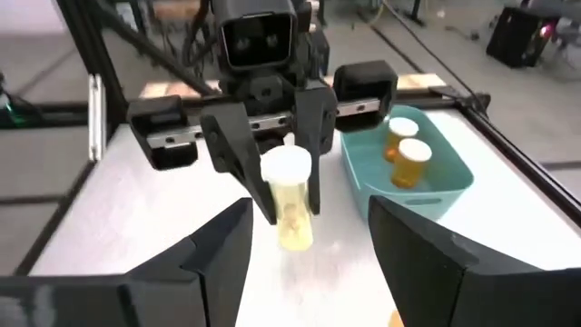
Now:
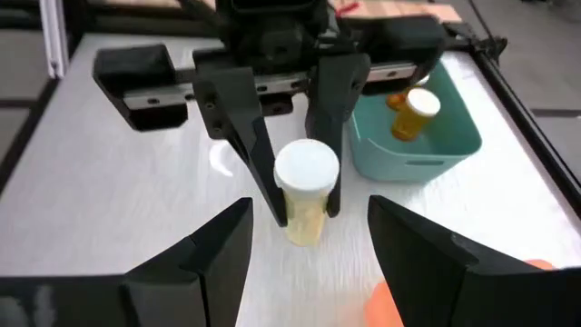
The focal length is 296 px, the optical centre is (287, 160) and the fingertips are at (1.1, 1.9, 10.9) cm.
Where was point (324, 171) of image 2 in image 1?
[300, 165]
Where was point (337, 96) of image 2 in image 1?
[311, 121]
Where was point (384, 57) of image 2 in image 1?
[352, 96]
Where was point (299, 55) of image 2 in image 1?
[281, 96]
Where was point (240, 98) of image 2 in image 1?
[235, 127]
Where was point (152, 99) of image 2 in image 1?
[169, 138]
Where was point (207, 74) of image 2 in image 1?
[210, 109]
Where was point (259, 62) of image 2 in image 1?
[251, 104]
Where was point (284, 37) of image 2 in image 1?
[267, 81]
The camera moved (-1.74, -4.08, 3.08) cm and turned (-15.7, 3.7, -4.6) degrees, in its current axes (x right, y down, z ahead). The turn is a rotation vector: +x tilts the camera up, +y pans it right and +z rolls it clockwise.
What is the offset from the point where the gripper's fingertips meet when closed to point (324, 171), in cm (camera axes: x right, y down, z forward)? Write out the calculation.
Same point in image 1: (300, 165)
Lens distortion: small
Without the rotation = (300, 165) rotated by (15.7, -3.7, 4.6) degrees = (284, 83)
Disparity in y = 83 - 171 = -88 px
Pixels from centre = 83 - 160 = -77 px
Depth = (focal length × move down - pixels from centre × move ahead) / disparity = (296 × (-4.08) - (-77) × 3.08) / (-88) = (-1207.68 - (-237.16)) / (-88) = -970.52 / (-88) = 11.0 cm
Right of the camera = (x - centre x) × depth / focal length = (324 - 287) × 11.0 / 296 = 1.4 cm
Down from the camera = (y - centre y) × depth / focal length = (171 - 160) × 11.0 / 296 = 0.4 cm
Offset = (right, down, depth) - fingertips = (1.4, 0.4, 11.0) - (1.1, 1.9, 10.9) = (0.3, -1.5, 0.1) cm
Would the fingertips close on that exact spot? maybe
